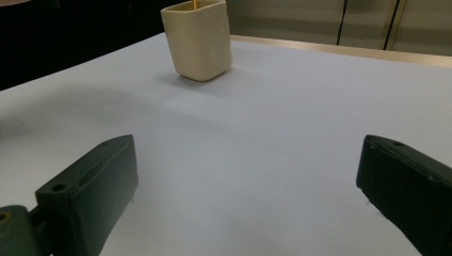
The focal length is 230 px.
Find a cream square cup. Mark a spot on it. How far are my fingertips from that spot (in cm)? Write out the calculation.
Where the fingertips would meet: at (243, 141), depth ≈ 11.2 cm
Cream square cup: at (196, 28), depth ≈ 32.8 cm
Forward = object depth − fingertip depth = 32.8 − 11.2 = 21.6 cm
Right of the fingertips ≈ -5.0 cm
Down from the fingertips ≈ -14.7 cm
Total distance = √(forward² + right² + down²) = √(21.6² + (-5.0)² + (-14.7)²) = 26.6 cm
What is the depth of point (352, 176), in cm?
19.9
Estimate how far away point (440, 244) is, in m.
0.062
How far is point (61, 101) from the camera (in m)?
0.396
